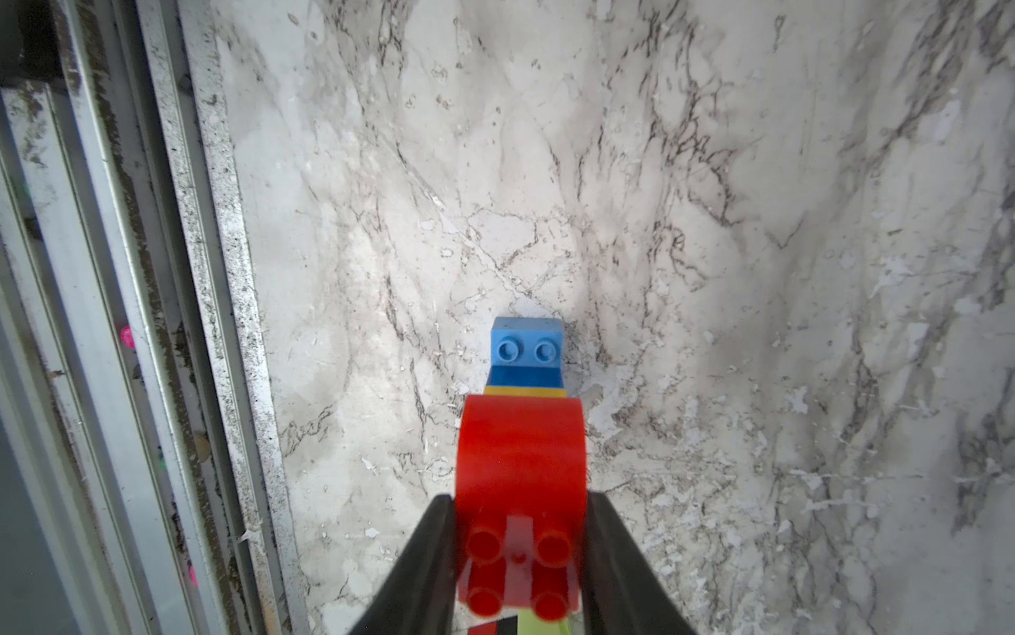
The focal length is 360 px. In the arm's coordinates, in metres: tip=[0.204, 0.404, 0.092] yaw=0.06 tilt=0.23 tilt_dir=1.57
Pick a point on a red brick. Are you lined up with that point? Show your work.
Red brick: pixel (519, 450)
Where the gripper would land: (512, 518)
Offset right in the picture ≈ 0.001 m
Offset up in the picture ≈ 0.024 m
Picture right, in the arm's axes = (cos(yaw), sin(yaw)) = (cos(0.06), sin(0.06)) = (0.998, 0.060)
Picture up, in the arm's axes = (-sin(yaw), cos(yaw)) = (-0.060, 0.998)
Move = offset right × picture right + offset up × picture up = 0.001 × (0.998, 0.060) + 0.024 × (-0.060, 0.998) = (0.000, 0.024) m
Target = tip + move = (0.204, 0.404) + (0.000, 0.024) = (0.204, 0.428) m
Length of the move = √(0.000² + 0.024²) = 0.024 m
Lined up (within 0.02 m)? 0.024 ≥ 0.02, so no
